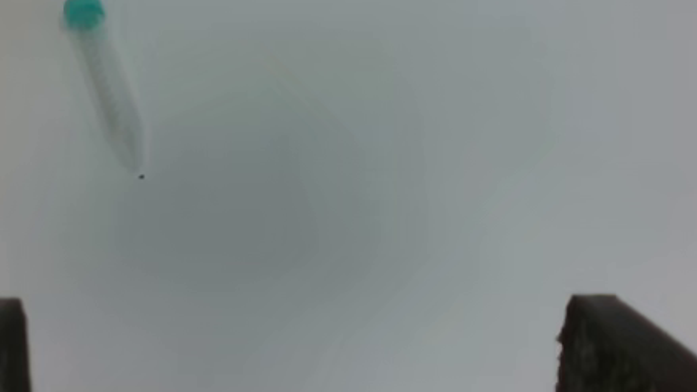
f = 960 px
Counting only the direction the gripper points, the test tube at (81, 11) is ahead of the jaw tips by 16.6 in.
